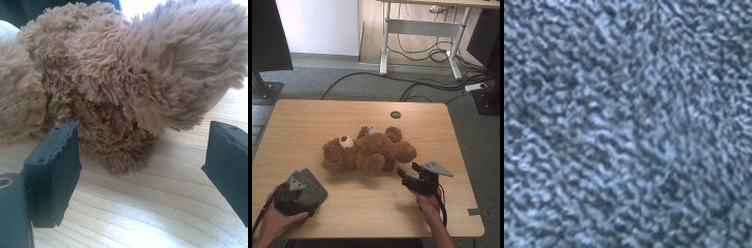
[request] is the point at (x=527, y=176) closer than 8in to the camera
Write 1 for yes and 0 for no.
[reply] 1
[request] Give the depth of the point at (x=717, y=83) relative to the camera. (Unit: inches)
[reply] 3.8in
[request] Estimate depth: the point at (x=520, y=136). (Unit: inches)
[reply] 3.4in
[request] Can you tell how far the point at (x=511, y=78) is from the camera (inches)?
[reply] 3.4in
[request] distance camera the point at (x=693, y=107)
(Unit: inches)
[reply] 3.7in
